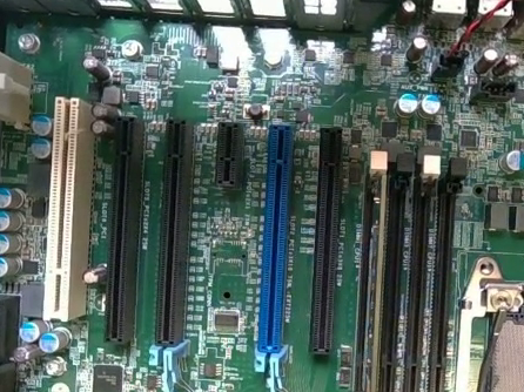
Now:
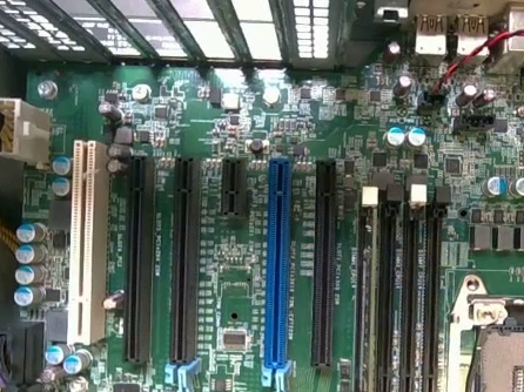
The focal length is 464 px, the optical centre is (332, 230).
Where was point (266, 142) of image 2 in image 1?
[266, 107]
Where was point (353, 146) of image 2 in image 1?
[360, 113]
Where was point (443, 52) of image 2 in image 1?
[463, 11]
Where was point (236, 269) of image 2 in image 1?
[230, 244]
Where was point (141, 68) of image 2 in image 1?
[132, 23]
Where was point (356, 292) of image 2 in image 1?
[360, 273]
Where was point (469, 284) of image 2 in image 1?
[482, 268]
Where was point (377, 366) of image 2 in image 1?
[381, 354]
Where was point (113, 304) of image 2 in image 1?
[94, 278]
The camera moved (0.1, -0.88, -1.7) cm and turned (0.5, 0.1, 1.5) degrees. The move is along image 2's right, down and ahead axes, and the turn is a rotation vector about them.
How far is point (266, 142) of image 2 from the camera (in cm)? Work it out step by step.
Match in image 1: (266, 107)
Lens distortion: small
Without the rotation = (266, 107) rotated by (-0.5, -0.1, -1.5) degrees = (262, 113)
Disparity in y = 113 − 142 = -29 px
Pixels from centre = 113 − 230 = -117 px
Depth = (focal length × move down − pixels from centre × move ahead) ÷ disparity = (464 × (-0.88) − (-117) × (-1.7)) ÷ (-29) = (-408.32 − 198.9) ÷ (-29) = -607.22 ÷ (-29) = 20.9 cm
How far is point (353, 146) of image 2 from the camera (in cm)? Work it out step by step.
Match in image 1: (360, 113)
Lens distortion: small
Without the rotation = (360, 113) rotated by (-0.5, -0.1, -1.5) degrees = (356, 117)
Disparity in y = 117 − 146 = -29 px
Pixels from centre = 117 − 230 = -113 px
Depth = (focal length × move down − pixels from centre × move ahead) ÷ disparity = (464 × (-0.88) − (-113) × (-1.7)) ÷ (-29) = (-408.32 − 192.1) ÷ (-29) = -600.42 ÷ (-29) = 20.7 cm
